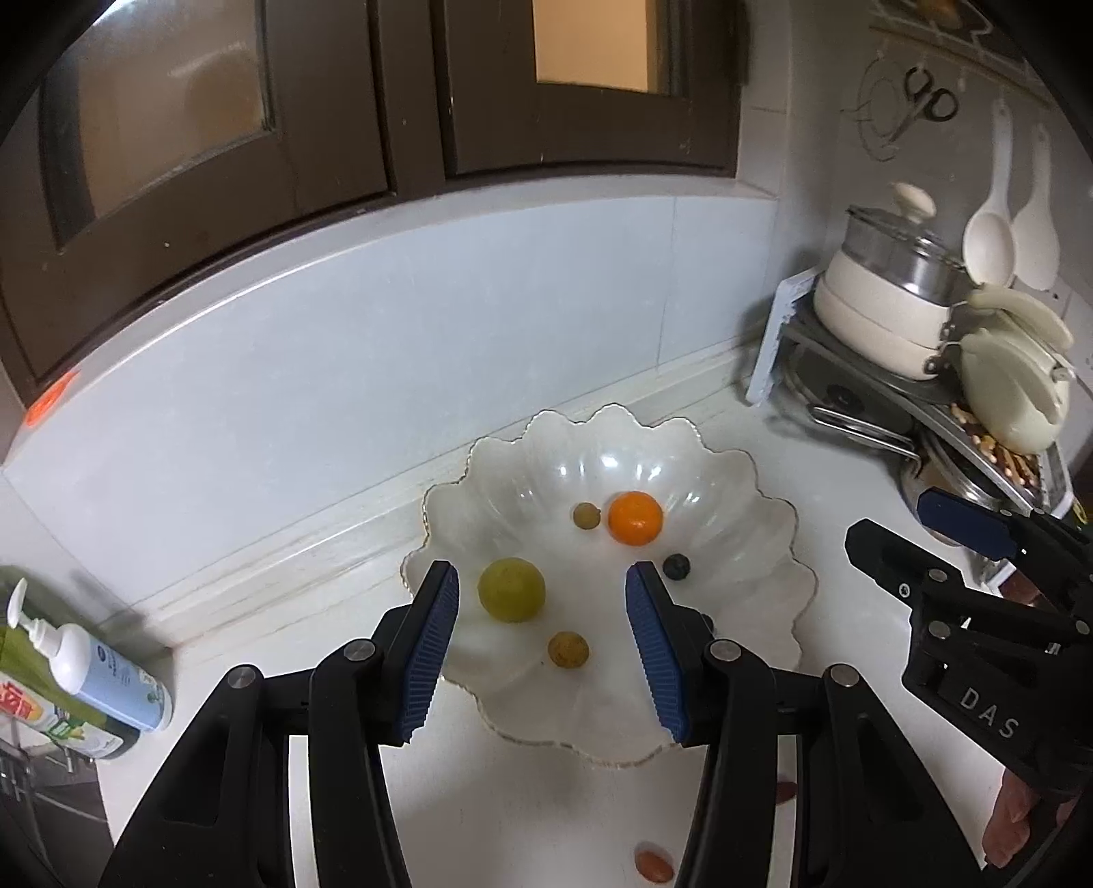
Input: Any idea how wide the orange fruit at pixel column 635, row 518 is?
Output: 0.044 m
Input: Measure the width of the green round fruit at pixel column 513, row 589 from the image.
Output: 0.046 m
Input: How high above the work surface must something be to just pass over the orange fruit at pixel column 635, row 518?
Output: 0.044 m
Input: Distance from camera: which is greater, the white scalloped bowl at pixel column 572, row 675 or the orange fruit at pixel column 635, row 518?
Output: The orange fruit
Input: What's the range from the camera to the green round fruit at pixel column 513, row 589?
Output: 0.272 m
